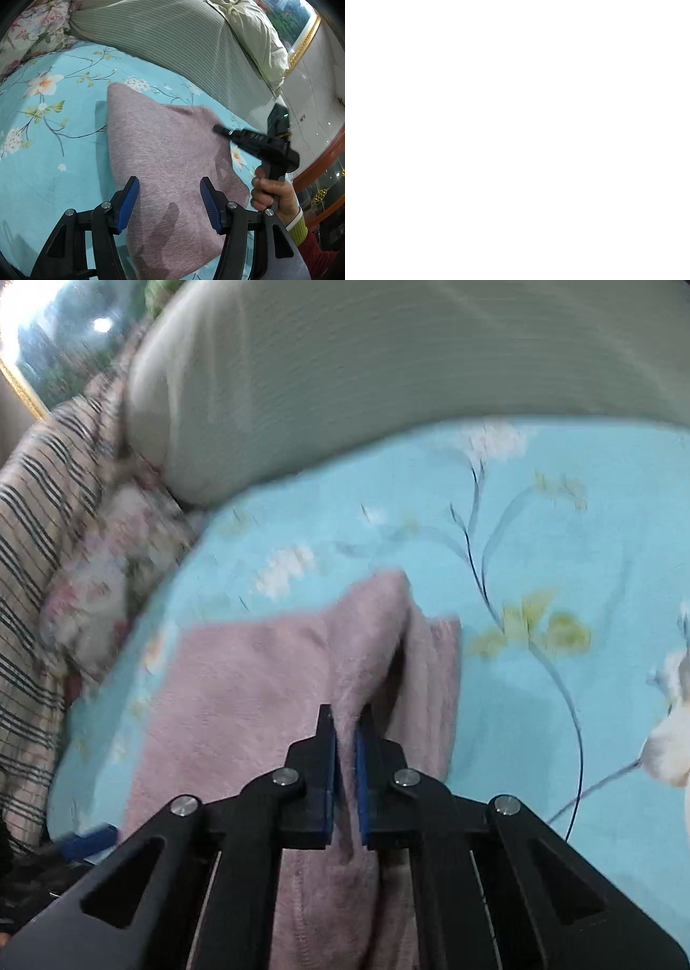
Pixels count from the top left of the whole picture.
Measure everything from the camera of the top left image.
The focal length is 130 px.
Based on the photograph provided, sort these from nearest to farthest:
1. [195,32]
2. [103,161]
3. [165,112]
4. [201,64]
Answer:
[103,161] → [165,112] → [195,32] → [201,64]

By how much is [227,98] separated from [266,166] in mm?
450

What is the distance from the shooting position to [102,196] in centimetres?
13.9

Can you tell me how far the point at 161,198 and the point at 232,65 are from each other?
54.9cm

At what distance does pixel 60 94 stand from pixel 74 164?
15.3 cm

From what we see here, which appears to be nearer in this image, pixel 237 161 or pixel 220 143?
pixel 220 143

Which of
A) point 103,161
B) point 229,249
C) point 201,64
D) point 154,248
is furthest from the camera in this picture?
point 201,64

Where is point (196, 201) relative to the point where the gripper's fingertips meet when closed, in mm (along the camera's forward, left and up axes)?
(38, -36, -44)

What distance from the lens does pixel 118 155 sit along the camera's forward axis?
0.148m

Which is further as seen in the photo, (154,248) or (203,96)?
(203,96)

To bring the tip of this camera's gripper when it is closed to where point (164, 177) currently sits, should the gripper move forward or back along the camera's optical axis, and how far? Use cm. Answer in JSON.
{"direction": "forward", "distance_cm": 2.5}

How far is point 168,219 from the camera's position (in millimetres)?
124

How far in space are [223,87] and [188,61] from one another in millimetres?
194

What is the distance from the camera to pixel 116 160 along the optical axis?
0.480ft

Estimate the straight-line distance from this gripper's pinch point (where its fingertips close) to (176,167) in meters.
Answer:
0.054

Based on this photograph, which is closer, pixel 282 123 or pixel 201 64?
pixel 282 123

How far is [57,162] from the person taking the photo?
124 mm

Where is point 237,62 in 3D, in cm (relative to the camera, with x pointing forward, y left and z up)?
(42.8, -27.5, 33.6)

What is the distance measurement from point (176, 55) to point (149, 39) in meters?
0.115

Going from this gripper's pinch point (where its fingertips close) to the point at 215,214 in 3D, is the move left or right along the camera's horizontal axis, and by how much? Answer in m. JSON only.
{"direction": "right", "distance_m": 0.029}

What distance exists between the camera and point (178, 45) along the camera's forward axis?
36.7 cm

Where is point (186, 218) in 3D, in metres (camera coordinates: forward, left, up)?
(0.136, -0.019, -0.085)

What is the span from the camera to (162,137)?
19.7 centimetres

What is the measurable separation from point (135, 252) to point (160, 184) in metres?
0.081

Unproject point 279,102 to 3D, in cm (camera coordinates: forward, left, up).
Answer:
(65.2, -74.3, 28.6)

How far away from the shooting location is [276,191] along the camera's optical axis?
5.92 inches

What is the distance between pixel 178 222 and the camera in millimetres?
127
